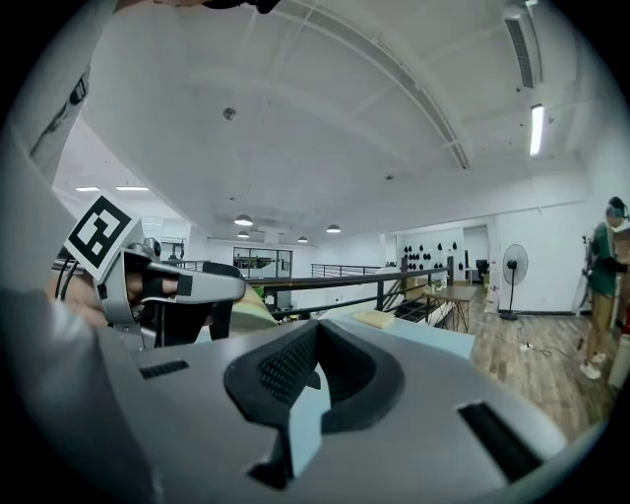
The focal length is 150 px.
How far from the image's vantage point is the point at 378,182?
12.772 feet

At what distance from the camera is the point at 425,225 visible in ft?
11.190

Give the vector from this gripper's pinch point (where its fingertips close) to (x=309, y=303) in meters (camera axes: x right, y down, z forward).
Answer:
(-0.509, 2.843, 7.390)

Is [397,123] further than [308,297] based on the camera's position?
No

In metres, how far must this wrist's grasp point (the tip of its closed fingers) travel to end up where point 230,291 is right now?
0.088

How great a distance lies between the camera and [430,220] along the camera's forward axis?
3265mm

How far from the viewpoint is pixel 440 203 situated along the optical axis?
301.5 centimetres

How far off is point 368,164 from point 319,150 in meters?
1.264

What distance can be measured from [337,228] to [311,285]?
4243 mm

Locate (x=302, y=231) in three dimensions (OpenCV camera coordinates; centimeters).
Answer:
(-86.7, -87.1, 762.3)

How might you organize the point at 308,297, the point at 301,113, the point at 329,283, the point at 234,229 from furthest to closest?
the point at 308,297 > the point at 234,229 > the point at 301,113 > the point at 329,283

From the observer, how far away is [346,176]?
12.157ft

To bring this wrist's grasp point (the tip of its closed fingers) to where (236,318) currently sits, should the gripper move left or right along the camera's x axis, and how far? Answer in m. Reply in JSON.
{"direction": "left", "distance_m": 0.084}

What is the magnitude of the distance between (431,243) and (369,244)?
2.309m

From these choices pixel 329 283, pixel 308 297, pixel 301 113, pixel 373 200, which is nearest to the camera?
pixel 329 283

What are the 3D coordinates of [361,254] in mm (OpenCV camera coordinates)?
(1669, 233, 5719)

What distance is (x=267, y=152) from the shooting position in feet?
8.780

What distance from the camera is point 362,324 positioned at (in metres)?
0.827

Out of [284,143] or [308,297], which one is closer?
[284,143]

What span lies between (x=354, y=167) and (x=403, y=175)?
4.605 feet

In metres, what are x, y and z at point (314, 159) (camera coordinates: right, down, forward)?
(-0.112, -2.008, 3.069)

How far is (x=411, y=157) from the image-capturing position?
2.763 meters

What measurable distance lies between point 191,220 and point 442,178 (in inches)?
264.45

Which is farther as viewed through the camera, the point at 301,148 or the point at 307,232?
the point at 307,232

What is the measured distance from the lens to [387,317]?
828 millimetres

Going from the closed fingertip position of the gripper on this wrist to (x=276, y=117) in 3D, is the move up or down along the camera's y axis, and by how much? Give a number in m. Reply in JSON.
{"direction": "up", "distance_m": 2.224}

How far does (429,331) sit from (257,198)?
512.7cm
